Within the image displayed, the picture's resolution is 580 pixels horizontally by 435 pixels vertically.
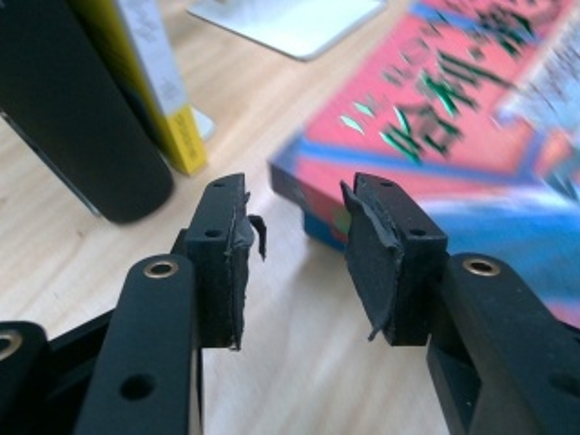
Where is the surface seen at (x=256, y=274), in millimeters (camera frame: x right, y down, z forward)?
(-14, 24, 166)

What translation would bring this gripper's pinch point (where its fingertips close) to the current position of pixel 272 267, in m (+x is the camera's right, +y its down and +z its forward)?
(-0.013, 0.015, 0.054)

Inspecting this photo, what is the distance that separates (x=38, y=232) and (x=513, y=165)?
0.210 m

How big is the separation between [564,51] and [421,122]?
0.198ft

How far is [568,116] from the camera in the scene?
13.0 centimetres

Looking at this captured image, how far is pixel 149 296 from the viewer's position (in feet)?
0.217

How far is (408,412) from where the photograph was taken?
13.0cm

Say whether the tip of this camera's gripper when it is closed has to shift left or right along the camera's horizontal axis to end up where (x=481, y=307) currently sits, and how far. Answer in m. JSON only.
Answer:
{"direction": "right", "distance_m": 0.026}

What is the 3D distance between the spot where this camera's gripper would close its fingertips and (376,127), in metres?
0.051

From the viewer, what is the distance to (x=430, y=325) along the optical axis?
0.279 ft

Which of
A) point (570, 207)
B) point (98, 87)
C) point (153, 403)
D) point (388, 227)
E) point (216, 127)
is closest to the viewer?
point (153, 403)

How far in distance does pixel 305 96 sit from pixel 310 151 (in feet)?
0.352

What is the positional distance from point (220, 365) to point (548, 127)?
0.138 metres

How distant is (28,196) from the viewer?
0.209 m

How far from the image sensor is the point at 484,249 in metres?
0.108

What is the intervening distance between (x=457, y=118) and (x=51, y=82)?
0.451 ft

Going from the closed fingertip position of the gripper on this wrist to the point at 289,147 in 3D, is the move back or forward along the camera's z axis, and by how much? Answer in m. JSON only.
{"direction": "forward", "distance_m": 0.024}

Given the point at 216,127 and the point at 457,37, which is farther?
the point at 216,127

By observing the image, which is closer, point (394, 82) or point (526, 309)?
point (526, 309)

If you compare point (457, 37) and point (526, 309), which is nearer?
point (526, 309)

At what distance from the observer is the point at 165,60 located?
6.20 inches

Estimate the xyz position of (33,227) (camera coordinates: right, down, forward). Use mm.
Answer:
(-132, 5, 195)

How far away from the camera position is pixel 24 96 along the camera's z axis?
12.6cm

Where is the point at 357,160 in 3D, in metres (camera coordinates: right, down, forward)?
(0.022, -0.019, 0.130)

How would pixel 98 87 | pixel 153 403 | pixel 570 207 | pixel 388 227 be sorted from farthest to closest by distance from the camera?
pixel 98 87, pixel 570 207, pixel 388 227, pixel 153 403

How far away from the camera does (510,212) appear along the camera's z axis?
0.113 meters

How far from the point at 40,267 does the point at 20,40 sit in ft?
0.351
